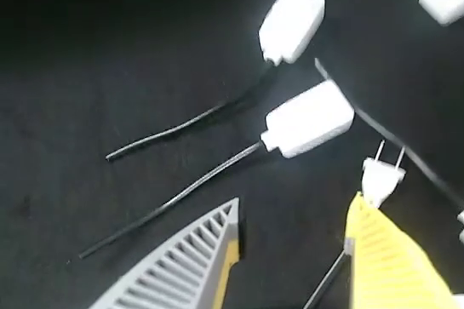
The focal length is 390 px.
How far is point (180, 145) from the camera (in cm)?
25.7
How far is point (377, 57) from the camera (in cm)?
26.4
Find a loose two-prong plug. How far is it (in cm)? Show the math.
Location: (383, 174)
Edges: (365, 160), (397, 184)
Apparent span = sqrt((397 - 365)**2 + (184 - 160)**2) = 40 px
Physical span ~ 2.3 cm
Depth = focal length * physical span / apparent span = 390 * 2.3 / 40 = 22.4 cm
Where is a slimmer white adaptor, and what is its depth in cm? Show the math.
Location: (292, 12)
Edges: (275, 1), (321, 22)
Apparent span = sqrt((321 - 275)**2 + (22 - 1)**2) = 51 px
Physical span ~ 3.4 cm
Depth = focal length * physical span / apparent span = 390 * 3.4 / 51 = 26.0 cm
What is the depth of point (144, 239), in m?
0.239
